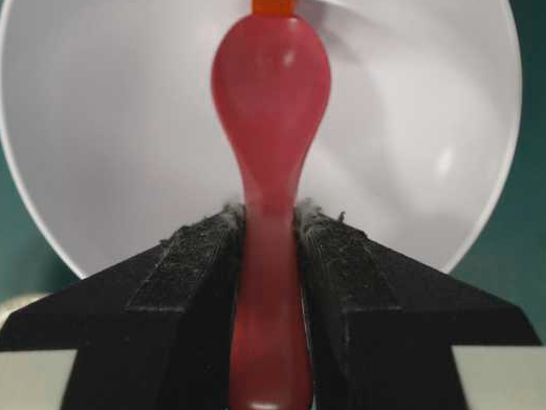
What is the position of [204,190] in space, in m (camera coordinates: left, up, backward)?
(0.025, 0.005, -0.249)

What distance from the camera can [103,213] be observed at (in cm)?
22.6

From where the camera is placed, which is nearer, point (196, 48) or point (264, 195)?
point (264, 195)

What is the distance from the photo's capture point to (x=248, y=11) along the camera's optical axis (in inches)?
9.54

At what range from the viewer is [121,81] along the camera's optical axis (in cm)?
23.8

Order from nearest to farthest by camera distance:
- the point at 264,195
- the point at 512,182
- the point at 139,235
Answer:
the point at 264,195 → the point at 139,235 → the point at 512,182

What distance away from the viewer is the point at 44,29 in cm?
20.9

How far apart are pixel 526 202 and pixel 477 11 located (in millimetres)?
96

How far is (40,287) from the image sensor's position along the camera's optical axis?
294mm

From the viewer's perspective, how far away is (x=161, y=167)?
246 millimetres

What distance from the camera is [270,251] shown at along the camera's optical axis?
15.8 cm

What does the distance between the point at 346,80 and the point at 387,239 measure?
61 millimetres

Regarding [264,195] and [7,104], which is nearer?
[264,195]

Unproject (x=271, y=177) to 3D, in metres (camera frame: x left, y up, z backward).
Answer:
(0.000, 0.007, -0.165)

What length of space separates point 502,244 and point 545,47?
0.249 ft

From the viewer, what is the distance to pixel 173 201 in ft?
0.802

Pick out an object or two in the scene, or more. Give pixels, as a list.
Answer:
- spoon (268, 93)

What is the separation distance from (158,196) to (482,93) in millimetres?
115
